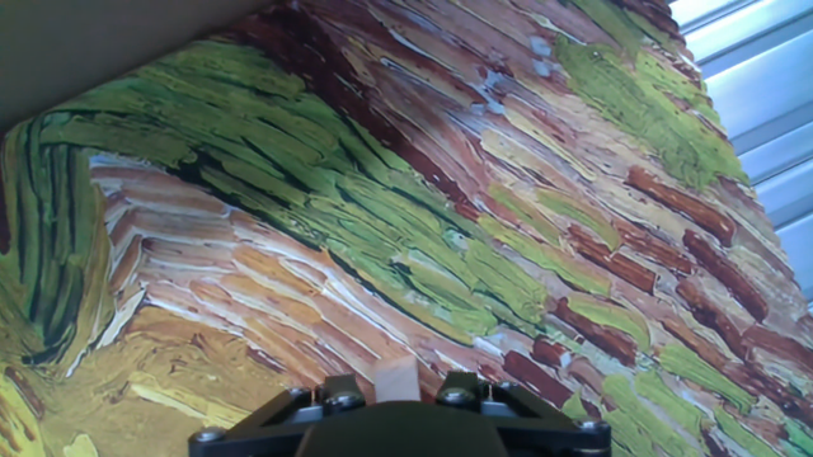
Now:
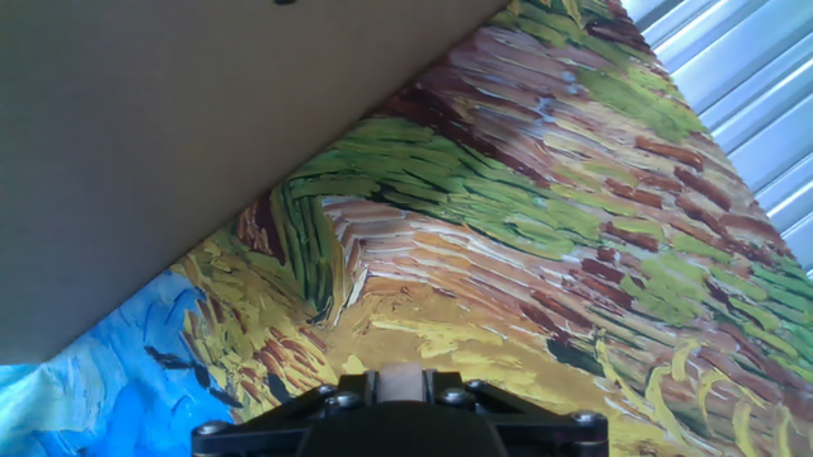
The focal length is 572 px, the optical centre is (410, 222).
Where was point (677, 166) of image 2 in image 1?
[690, 230]
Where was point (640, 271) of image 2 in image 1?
[600, 392]
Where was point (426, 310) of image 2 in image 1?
[227, 383]
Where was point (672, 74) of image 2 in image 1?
[707, 79]
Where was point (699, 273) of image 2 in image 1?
[696, 418]
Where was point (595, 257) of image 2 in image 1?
[528, 352]
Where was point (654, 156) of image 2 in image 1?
[656, 205]
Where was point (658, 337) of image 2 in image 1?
out of view
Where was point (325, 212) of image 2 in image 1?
[94, 179]
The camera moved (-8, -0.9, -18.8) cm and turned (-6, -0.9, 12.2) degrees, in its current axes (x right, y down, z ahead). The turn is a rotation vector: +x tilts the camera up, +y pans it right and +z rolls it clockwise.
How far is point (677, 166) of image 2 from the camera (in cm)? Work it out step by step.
Same point in image 1: (690, 230)
Lens distortion: small
Corrected for the turn = (690, 230) rotated by (6, 0.9, -12.2) degrees = (693, 109)
Parallax in y = 109 − 166 = -57 px
Pixels from centre = 109 − 222 = -113 px
Depth = (focal length × move down − pixels from centre × move ahead) ÷ parallax = (572 × (-0.9) − (-113) × (-18.8)) ÷ (-57) = (-514.8 − 2124.4) ÷ (-57) = -2639.2 ÷ (-57) = 46.3 cm
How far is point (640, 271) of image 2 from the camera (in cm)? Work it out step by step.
Same point in image 1: (600, 392)
Lens distortion: small
Corrected for the turn = (600, 392) rotated by (6, 0.9, -12.2) degrees = (631, 286)
Parallax in y = 286 − 271 = 15 px
Pixels from centre = 286 − 222 = 64 px
Depth = (focal length × move down − pixels from centre × move ahead) ÷ parallax = (572 × (-0.9) − 64 × (-18.8)) ÷ 15 = (-514.8 − (-1203.2)) ÷ 15 = 688.4 ÷ 15 = 45.9 cm
